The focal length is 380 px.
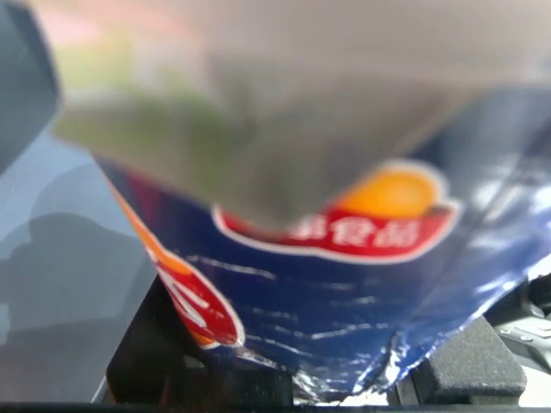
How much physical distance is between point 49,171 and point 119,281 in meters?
0.091

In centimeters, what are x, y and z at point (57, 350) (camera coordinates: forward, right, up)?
(19.4, -11.7, -7.7)

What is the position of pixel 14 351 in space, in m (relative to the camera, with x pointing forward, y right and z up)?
(0.188, -0.136, -0.076)

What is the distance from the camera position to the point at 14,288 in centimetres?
20.3

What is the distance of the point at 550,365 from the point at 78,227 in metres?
0.711

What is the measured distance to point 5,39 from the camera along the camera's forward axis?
28.2 centimetres

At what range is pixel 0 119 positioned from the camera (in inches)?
9.83

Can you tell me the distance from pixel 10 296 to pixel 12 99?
146mm

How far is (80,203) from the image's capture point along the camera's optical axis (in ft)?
0.781

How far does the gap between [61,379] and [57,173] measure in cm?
12.9

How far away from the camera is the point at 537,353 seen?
595 millimetres

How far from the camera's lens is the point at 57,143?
25.2 cm

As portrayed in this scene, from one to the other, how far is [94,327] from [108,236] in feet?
0.185

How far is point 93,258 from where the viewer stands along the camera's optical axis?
0.224 meters

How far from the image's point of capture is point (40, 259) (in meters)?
0.214

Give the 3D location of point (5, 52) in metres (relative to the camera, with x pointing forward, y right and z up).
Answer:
(0.277, -0.206, 0.118)

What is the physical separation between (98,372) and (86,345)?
1.6 cm

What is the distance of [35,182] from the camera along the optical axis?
0.236 m
